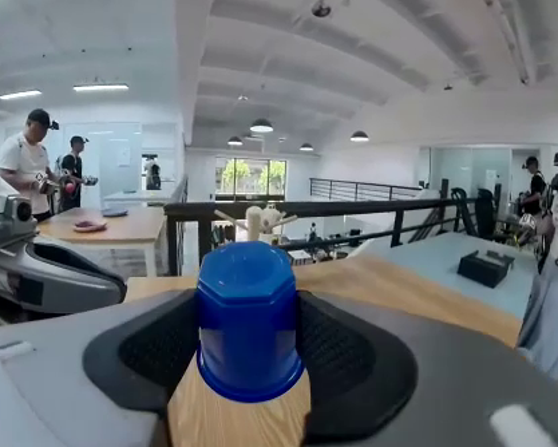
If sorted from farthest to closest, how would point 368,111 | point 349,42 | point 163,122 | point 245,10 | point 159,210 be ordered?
1. point 368,111
2. point 163,122
3. point 349,42
4. point 245,10
5. point 159,210

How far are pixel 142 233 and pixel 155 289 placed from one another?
65.7 centimetres

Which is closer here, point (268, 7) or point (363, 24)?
point (268, 7)

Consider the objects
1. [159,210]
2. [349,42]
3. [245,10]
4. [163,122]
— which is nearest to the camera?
[159,210]

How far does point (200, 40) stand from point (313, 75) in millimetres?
4216

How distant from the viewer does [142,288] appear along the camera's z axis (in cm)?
61.8

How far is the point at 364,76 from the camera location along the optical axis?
4184 mm

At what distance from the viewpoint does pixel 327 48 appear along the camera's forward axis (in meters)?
3.170

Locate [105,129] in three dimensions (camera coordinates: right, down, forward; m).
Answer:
(-4.287, -2.219, 3.536)

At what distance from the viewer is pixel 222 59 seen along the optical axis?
3.278m

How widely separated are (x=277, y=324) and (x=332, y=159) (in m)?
8.057

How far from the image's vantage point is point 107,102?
3.320 metres

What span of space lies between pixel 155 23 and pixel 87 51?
1819 mm

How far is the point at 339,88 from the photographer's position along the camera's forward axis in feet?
15.345

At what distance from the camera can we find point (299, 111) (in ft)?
20.196

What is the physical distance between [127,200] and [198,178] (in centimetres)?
375.1

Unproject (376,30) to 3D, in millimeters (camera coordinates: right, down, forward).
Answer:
(1875, -3240, 2457)

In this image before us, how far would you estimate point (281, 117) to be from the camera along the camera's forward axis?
6.135 m

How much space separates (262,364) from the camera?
9.9 cm

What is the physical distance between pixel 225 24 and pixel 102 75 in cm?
333.1

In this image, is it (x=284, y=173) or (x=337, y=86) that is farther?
(x=284, y=173)

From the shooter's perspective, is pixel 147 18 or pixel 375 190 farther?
pixel 375 190

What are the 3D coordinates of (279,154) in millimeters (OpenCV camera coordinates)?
(34, -2310, 6573)
